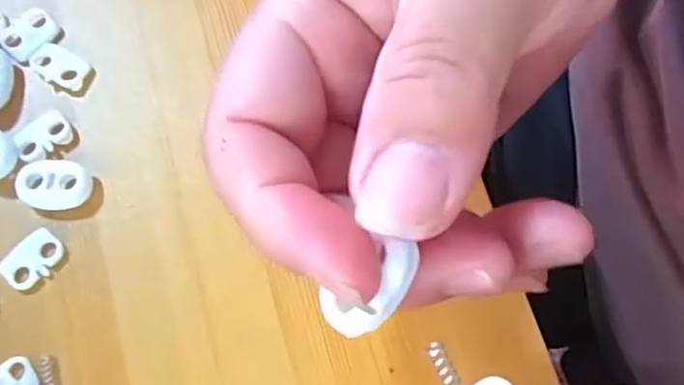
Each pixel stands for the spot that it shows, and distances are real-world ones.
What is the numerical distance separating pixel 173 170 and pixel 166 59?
0.130ft

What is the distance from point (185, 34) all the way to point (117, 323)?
99 millimetres

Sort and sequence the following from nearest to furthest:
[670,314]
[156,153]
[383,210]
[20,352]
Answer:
[383,210]
[20,352]
[156,153]
[670,314]

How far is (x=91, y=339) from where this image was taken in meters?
0.19

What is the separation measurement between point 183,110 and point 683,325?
0.19m

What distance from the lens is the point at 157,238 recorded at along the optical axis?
7.82 inches

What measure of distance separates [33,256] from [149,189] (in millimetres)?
39

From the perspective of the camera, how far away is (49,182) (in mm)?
196

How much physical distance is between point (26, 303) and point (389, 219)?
0.14 meters

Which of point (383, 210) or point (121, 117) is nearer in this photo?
point (383, 210)

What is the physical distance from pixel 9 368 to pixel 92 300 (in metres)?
0.03

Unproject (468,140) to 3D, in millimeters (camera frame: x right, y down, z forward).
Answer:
(21, -9, 108)

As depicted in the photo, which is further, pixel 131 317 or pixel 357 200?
pixel 131 317

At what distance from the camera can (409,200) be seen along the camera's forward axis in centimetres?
10.6

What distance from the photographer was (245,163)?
112 millimetres

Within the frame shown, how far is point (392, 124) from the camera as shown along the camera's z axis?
10.9 centimetres

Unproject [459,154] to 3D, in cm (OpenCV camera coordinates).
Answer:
(2.0, -0.6, 10.7)

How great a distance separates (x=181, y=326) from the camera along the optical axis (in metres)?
0.19

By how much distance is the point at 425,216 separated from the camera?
0.10 m

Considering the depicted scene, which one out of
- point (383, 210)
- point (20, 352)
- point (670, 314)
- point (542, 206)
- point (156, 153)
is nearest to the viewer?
point (383, 210)

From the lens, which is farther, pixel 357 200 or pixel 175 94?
pixel 175 94

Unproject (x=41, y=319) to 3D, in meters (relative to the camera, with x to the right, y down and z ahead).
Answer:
(-0.088, 0.037, 0.189)

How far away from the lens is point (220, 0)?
0.23 metres
